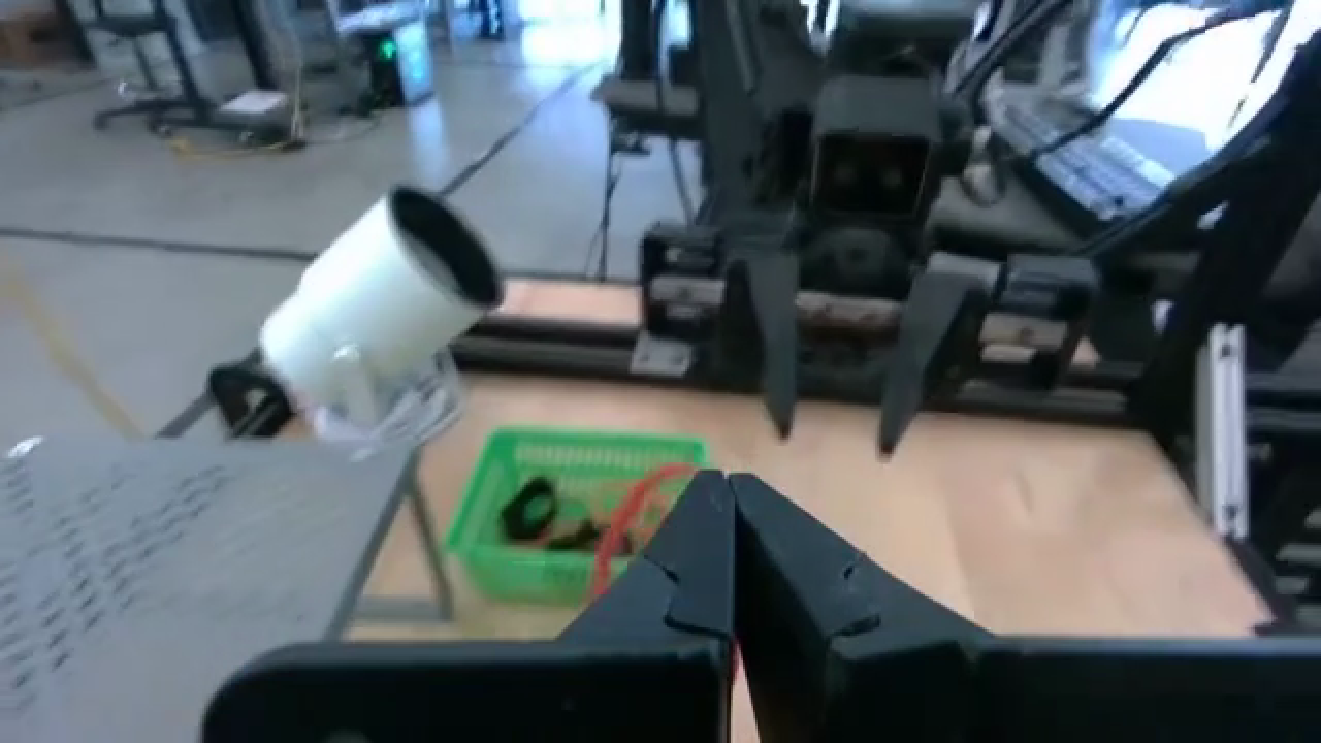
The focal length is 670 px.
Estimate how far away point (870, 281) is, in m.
0.276
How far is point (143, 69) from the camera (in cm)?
395.6
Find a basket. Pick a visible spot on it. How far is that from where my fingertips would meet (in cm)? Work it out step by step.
Where the fingertips would meet: pixel (728, 495), depth ≈ 11.0 cm
Basket: pixel (589, 461), depth ≈ 47.4 cm
Ahead = object depth - fingertip depth = 47.4 - 11.0 = 36.4 cm
Right of the fingertips ≈ -6.4 cm
Down from the fingertips ≈ 4.0 cm
Straight-line distance = √(ahead² + right² + down²) = √(36.4² + (-6.4)² + 4.0²) = 37.2 cm
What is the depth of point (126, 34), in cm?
375.1
